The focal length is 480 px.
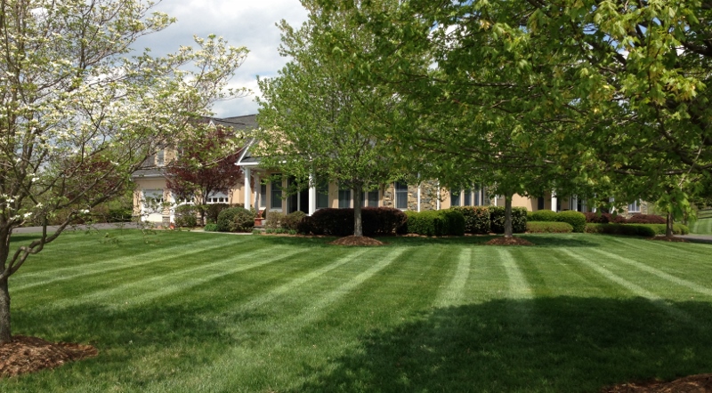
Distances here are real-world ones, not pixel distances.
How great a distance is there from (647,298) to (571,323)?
271 cm

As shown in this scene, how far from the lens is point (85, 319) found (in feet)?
22.9

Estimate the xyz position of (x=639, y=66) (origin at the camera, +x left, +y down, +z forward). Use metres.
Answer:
(-1.81, -0.83, 3.08)

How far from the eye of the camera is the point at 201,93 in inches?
238

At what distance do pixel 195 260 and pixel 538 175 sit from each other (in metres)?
10.2

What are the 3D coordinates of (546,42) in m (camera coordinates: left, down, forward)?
(-1.61, -1.31, 4.08)

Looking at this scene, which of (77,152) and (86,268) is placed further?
(86,268)

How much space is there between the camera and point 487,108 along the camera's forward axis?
4.43 metres

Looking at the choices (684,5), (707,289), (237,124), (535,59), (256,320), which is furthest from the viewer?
(237,124)

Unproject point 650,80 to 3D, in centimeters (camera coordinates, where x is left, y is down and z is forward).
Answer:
(-190, -75, 312)

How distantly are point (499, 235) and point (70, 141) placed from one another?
20.3 meters

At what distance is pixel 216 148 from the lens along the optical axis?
6.04 meters

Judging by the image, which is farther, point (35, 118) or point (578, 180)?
point (35, 118)

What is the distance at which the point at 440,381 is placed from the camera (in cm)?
487

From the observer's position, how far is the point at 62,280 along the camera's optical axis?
9781 millimetres

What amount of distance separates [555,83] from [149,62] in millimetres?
4999

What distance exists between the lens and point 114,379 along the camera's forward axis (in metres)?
4.88

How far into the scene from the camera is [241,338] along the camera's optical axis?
6.28m

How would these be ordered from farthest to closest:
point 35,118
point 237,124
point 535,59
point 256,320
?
point 237,124 → point 256,320 → point 35,118 → point 535,59

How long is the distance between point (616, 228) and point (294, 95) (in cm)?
1828

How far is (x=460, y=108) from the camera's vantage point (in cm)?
459

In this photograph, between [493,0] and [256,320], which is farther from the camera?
[256,320]

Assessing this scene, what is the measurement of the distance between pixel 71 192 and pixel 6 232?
79 cm
